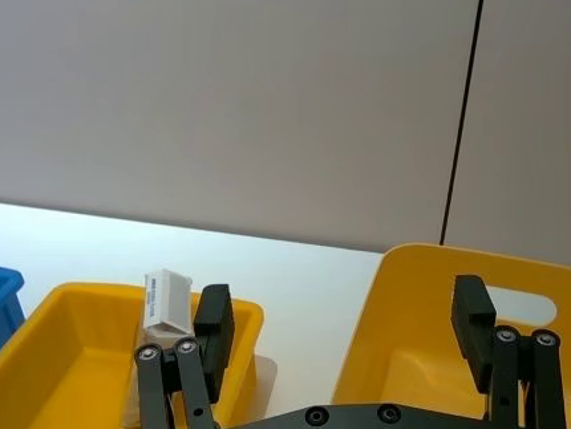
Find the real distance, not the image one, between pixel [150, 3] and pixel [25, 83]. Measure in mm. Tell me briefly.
A straight line from pixel [150, 3] to pixel [25, 83] would be 184 mm long.
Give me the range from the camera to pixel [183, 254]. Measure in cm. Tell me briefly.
The camera is separated from pixel [183, 254] by 59.6 cm.
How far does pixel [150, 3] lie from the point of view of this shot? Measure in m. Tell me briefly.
From the viewpoint of this photo, pixel [150, 3] is 0.503 m away.
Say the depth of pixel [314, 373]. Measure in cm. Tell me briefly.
Pixel [314, 373] lies at roughly 45.9 cm from the camera.
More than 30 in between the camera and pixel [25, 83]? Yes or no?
no
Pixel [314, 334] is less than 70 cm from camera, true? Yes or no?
yes
